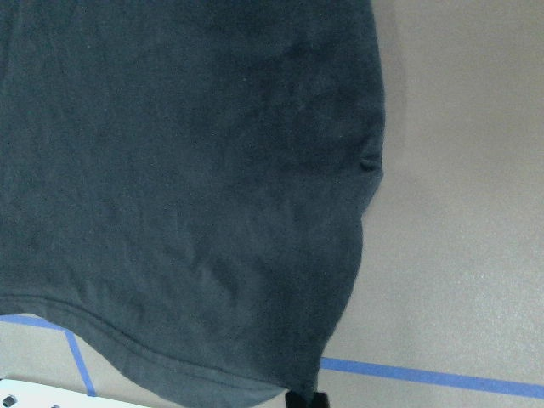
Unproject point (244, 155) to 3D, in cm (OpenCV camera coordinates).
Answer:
(-1.6, -2.6, 21.5)

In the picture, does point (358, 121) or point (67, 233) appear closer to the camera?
point (358, 121)

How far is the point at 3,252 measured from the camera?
302 millimetres

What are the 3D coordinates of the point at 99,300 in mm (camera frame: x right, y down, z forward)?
(-127, 72, 288)

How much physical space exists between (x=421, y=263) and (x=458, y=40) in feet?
0.377

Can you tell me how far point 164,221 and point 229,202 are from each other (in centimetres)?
4.8

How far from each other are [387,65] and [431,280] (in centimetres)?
11.9

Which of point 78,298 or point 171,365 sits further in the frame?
point 78,298

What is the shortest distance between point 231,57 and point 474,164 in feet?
0.431

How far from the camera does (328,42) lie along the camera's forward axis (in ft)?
0.602

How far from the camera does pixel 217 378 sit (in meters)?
0.256

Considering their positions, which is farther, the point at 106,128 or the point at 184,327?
the point at 184,327

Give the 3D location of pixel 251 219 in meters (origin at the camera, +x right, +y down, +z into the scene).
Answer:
(-0.013, 0.010, 0.225)

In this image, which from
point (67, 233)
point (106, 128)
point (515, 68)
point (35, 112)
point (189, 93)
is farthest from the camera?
point (67, 233)

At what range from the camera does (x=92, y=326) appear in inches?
11.52

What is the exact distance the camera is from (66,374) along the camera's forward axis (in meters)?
0.361

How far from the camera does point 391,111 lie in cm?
19.4

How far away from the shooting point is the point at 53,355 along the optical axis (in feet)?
1.171

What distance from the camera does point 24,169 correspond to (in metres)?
0.278

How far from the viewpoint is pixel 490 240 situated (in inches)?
7.97

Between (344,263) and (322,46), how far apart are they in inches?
4.45

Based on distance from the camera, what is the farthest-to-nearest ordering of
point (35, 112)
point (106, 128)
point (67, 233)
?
1. point (67, 233)
2. point (35, 112)
3. point (106, 128)

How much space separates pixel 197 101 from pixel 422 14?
117 mm
